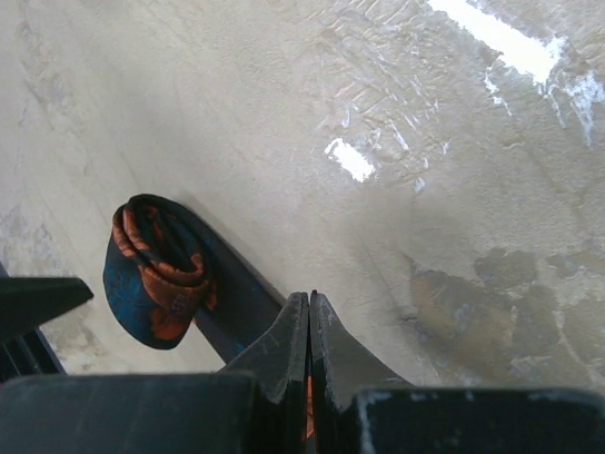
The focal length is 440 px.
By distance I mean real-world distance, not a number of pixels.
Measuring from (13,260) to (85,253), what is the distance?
0.378 feet

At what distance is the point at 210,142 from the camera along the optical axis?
221mm

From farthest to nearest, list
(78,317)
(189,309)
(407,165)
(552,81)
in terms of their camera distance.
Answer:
(78,317), (189,309), (407,165), (552,81)

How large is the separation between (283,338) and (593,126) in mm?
111

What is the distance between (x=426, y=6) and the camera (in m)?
0.153

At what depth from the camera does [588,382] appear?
0.442 feet

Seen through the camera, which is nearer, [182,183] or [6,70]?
[182,183]

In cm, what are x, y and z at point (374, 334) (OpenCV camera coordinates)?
(3.0, 4.4, 17.9)

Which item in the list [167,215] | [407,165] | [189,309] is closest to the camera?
[407,165]

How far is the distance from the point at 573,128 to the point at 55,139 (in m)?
0.309

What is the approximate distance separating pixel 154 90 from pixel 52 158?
12.1cm

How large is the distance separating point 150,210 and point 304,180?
0.083m

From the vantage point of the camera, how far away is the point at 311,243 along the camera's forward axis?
0.630 ft

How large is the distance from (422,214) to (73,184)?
9.56 inches

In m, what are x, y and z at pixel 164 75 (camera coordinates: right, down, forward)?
(-0.073, -0.080, 0.235)

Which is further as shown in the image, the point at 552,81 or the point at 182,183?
the point at 182,183

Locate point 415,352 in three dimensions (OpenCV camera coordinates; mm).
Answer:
(44, 49, 169)

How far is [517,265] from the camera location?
0.473 feet

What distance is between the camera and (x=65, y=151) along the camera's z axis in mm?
301

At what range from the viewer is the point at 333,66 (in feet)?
0.581

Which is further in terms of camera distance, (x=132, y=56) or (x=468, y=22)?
(x=132, y=56)

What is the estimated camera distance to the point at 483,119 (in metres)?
0.146

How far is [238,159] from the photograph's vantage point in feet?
0.692
